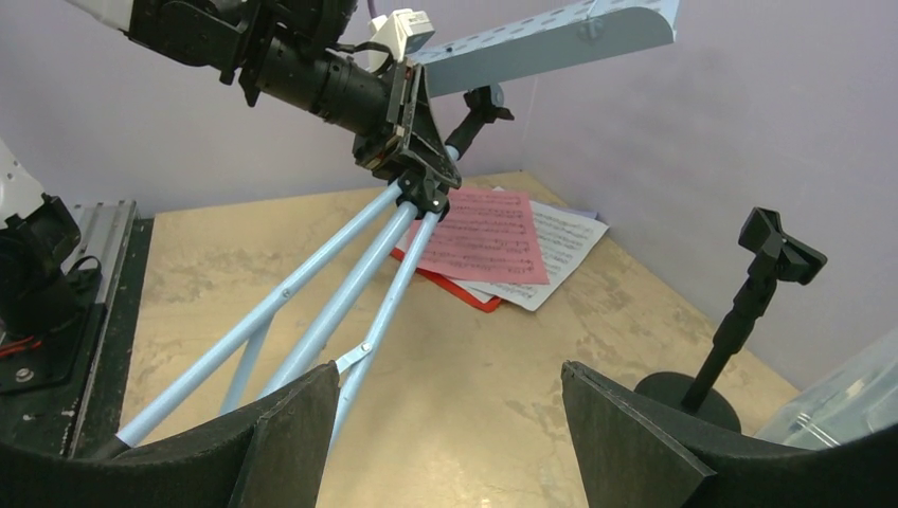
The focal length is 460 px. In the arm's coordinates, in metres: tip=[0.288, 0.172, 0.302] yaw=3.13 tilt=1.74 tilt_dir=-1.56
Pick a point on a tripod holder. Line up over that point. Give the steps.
Tripod holder: pixel (787, 261)
Where the gripper would land: below the image
Error right in the image: about 0.264 m
Error up in the image: about 0.187 m
Image right, in the arm's axes = (cos(yaw), sin(yaw)) = (cos(3.13), sin(3.13)) = (-1.000, 0.012)
Image up, in the arm's axes = (-sin(yaw), cos(yaw)) = (-0.012, -1.000)
Move = error right * image right + error up * image up = 0.264 * (-1.000, 0.012) + 0.187 * (-0.012, -1.000) = (-0.266, -0.184) m
Target = tip + move = (0.288, 0.172) + (-0.266, -0.184) = (0.022, -0.012) m
Distance to move = sqrt((-0.266)^2 + (-0.184)^2) = 0.323 m
Lined up already (within 0.02 m)? 0.323 >= 0.02, so no
